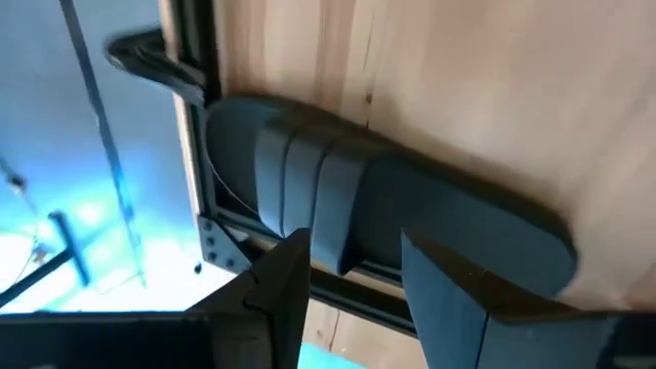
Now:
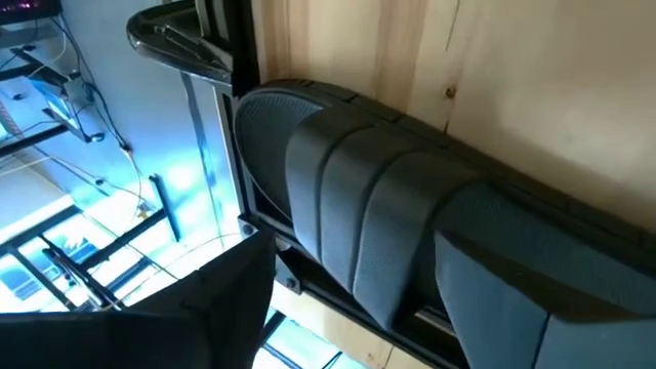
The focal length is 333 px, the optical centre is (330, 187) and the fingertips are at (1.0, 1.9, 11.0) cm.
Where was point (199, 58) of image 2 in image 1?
[173, 76]
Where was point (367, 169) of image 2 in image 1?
[318, 152]
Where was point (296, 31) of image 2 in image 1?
[254, 53]
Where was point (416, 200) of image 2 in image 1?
[352, 166]
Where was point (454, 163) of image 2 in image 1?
[374, 142]
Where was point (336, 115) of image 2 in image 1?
[292, 114]
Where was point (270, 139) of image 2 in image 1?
[236, 141]
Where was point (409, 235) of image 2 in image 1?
[349, 193]
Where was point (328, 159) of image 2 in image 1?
[289, 146]
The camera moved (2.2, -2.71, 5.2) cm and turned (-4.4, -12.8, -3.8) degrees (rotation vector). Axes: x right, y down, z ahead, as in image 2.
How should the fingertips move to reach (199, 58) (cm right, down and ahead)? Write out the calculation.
Match in image 1: (173, 76)
Lens distortion: small
With the camera's turn undone = (173, 76) rotated by (4.4, 12.8, 3.8) degrees = (261, 49)
Parallax in x = 261 - 199 = 62 px
Pixels from centre = 261 - 330 = -69 px
Depth = (focal length * move right - pixels from centre * move ahead) / parallax = (333 * 2.2 - (-69) * 5.2) / 62 = (732.6 - (-358.8)) / 62 = 1091.4 / 62 = 17.6 cm
Right of the camera = (x - centre x) * depth / focal length = (199 - 330) * 17.6 / 333 = -6.9 cm
Down from the camera = (y - centre y) * depth / focal length = (58 - 187) * 17.6 / 333 = -6.8 cm
Offset = (right, down, depth) - fingertips = (-6.9, -6.8, 17.6) - (1.0, 1.9, 11.0) = (-7.9, -8.7, 6.6) cm
Would closing now pinch that exact spot? no
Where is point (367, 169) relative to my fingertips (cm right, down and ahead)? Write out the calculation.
Match in image 1: (318, 152)
Lens distortion: small
With the camera's turn undone = (318, 152) rotated by (4.4, 12.8, 3.8) degrees = (397, 127)
Parallax in y = 127 - 169 = -42 px
Pixels from centre = 127 - 187 = -60 px
Depth = (focal length * move down - pixels from centre * move ahead) / parallax = (333 * (-2.71) - (-60) * 5.2) / (-42) = (-902.43 - (-312)) / (-42) = -590.43 / (-42) = 14.1 cm
Right of the camera = (x - centre x) * depth / focal length = (367 - 330) * 14.1 / 333 = 1.6 cm
Down from the camera = (y - centre y) * depth / focal length = (169 - 187) * 14.1 / 333 = -0.8 cm
Offset = (right, down, depth) - fingertips = (1.6, -0.8, 14.1) - (1.0, 1.9, 11.0) = (0.6, -2.7, 3.1) cm
Would closing now pinch that exact spot? no
